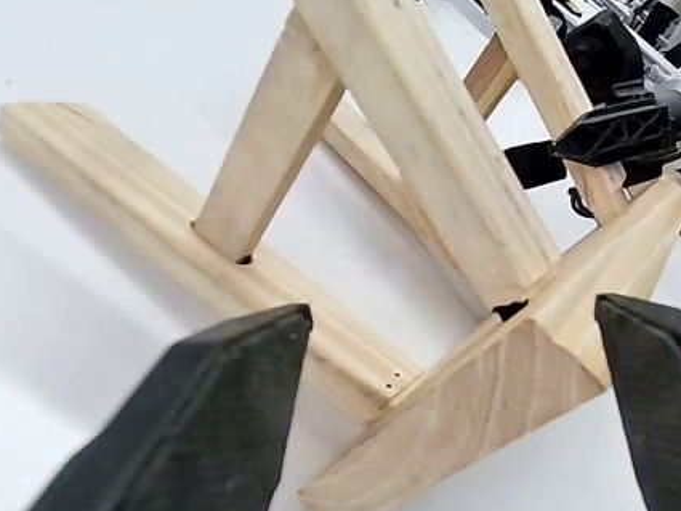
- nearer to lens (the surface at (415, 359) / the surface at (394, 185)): the surface at (415, 359)
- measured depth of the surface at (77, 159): 251 mm
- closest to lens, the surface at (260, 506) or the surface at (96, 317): the surface at (260, 506)
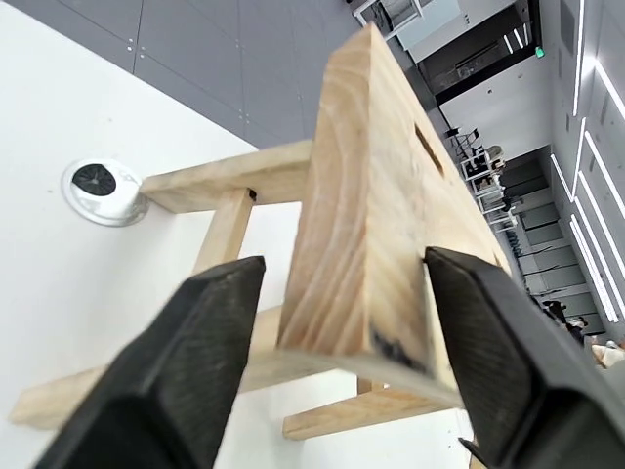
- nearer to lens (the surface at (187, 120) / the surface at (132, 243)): the surface at (132, 243)
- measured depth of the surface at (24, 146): 192 mm
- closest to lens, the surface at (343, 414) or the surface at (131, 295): the surface at (131, 295)
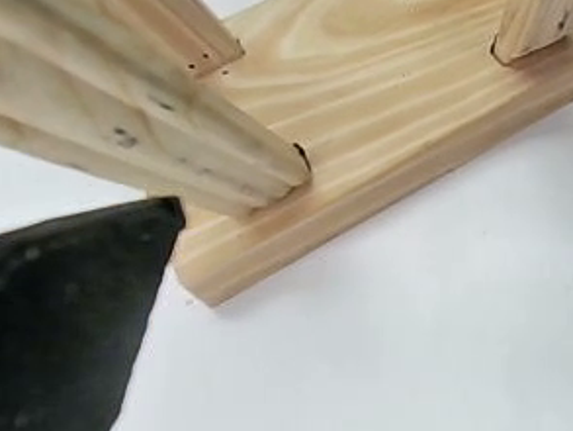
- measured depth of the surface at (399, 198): 253 mm
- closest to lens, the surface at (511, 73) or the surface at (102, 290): the surface at (102, 290)
